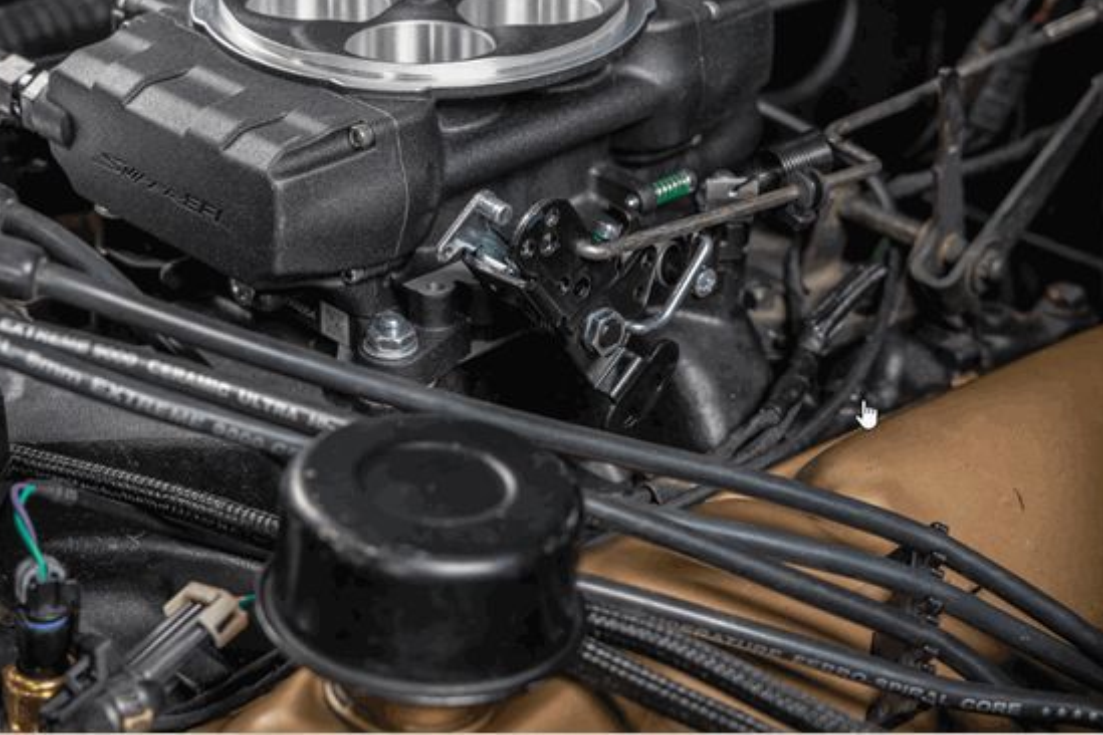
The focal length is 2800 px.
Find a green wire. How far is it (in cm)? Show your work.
Pixel: (29, 535)
Endpoints: (23, 488), (43, 583)
Apparent size = sqrt((43 - 23)^2 + (583 - 488)^2) = 97 px
True size: about 2.4 cm
Depth = focal length * true size / apparent size = 2800 * 2.4 / 97 = 69.3 cm
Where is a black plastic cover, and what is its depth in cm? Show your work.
Pixel: (426, 561)
Endpoints: (278, 553), (571, 569)
Apparent size = sqrt((571 - 278)^2 + (569 - 553)^2) = 293 px
True size: about 6.8 cm
Depth = focal length * true size / apparent size = 2800 * 6.8 / 293 = 65.0 cm
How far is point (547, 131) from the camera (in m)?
0.83
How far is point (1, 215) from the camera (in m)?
0.74
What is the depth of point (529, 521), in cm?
64.5
